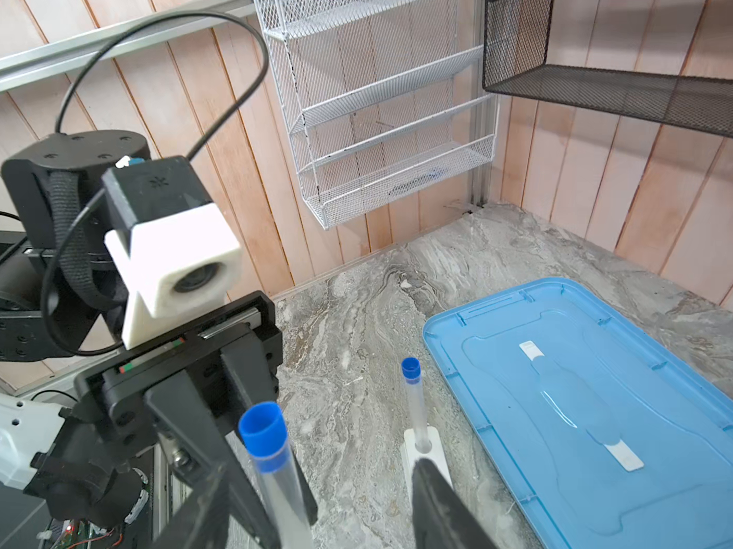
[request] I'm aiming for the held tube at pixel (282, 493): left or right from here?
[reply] From the hand's current position, the held tube at pixel (282, 493) is to the left.
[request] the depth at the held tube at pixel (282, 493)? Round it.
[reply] The distance from the camera to the held tube at pixel (282, 493) comes out to 12 cm.
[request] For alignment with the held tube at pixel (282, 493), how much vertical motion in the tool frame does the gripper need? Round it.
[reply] Relative to where the jaws point in the wrist view, the held tube at pixel (282, 493) is 3 cm down.
